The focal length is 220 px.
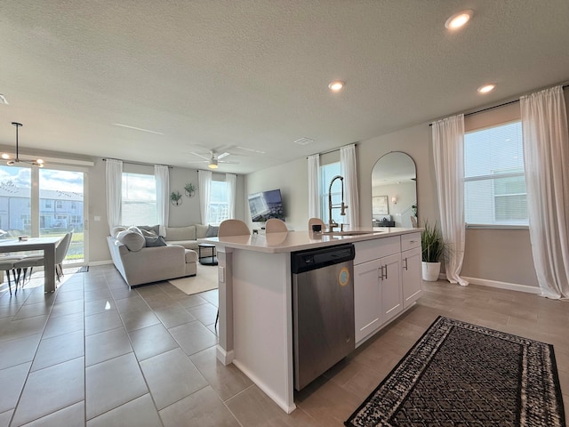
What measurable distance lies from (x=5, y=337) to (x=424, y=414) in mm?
3376

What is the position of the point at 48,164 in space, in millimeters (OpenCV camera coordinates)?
(-5244, -1096, 4992)

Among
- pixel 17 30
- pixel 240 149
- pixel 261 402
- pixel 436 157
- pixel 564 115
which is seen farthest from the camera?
pixel 240 149

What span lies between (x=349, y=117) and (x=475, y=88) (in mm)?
1526

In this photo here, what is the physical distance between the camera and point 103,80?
2436 millimetres

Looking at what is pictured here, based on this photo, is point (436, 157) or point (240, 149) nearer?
point (436, 157)

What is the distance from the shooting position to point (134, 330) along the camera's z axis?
216 centimetres

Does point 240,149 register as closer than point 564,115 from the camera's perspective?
No

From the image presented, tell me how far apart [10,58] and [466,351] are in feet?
15.2

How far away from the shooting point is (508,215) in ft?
10.3

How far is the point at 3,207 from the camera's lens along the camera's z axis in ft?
15.0

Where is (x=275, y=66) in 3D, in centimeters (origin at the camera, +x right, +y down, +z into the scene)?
(-9, -148, 226)

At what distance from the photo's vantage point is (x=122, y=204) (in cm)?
585

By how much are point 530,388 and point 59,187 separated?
7801 millimetres

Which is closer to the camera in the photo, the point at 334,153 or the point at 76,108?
the point at 76,108

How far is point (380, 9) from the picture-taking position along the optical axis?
5.45ft

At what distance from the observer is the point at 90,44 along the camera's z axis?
193cm

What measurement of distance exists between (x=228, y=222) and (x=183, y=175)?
5433mm

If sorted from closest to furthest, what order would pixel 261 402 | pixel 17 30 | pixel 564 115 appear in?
pixel 261 402 < pixel 17 30 < pixel 564 115

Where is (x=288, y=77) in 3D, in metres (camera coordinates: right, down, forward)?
(0.04, -1.48, 2.46)

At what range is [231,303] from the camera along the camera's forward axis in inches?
65.8

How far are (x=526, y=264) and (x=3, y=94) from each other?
6.90 metres

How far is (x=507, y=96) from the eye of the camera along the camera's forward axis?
2.99 m
